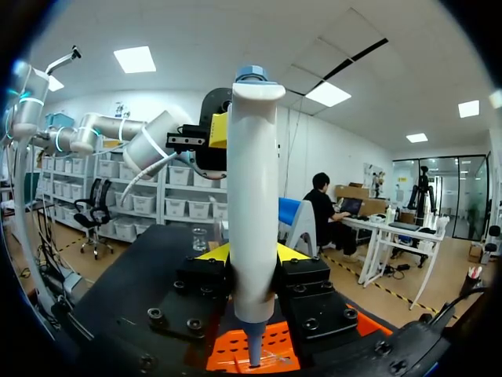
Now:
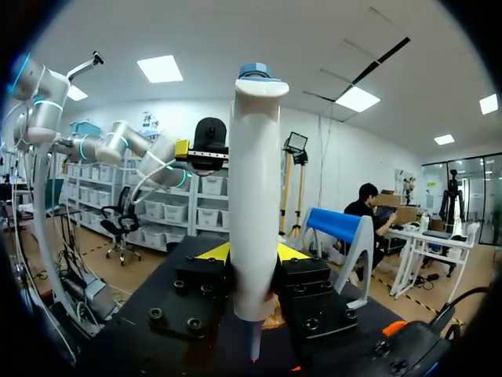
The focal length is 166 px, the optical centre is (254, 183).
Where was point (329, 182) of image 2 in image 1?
[295, 174]
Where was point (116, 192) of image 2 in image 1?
[88, 185]
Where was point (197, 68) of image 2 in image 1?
[170, 59]
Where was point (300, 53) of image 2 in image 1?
[273, 48]
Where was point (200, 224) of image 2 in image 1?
[168, 214]
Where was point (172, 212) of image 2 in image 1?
[141, 203]
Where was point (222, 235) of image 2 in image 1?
[190, 225]
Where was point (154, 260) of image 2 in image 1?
[125, 252]
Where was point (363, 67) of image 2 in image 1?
[336, 64]
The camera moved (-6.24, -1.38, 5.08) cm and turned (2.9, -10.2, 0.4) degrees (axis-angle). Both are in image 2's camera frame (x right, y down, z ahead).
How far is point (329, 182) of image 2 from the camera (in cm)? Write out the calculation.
Same point in image 1: (295, 174)
Lens distortion: too large to triangulate
Depth: about 283.0 cm
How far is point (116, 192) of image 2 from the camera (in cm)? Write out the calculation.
Same point in image 1: (88, 185)
Lens distortion: too large to triangulate
Depth: about 193.1 cm
